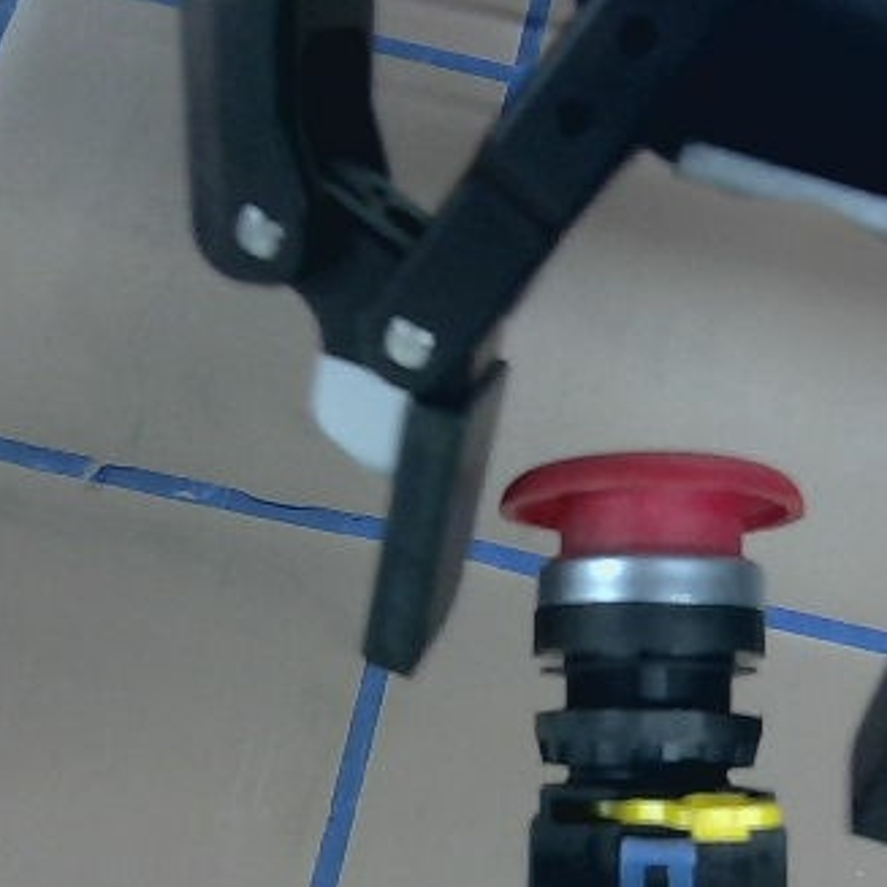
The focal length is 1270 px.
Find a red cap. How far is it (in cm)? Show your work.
Position in the image: (622, 503)
Edges: (503, 504), (801, 504)
Span in pixels = 801 - 503 = 298 px
Actual span ≈ 3.6 cm
Distance = focal length * actual span / span in pixels = 1270 * 3.6 / 298 = 15.3 cm
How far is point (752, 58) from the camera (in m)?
0.122
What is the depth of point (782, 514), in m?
0.153
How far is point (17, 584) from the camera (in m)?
0.486
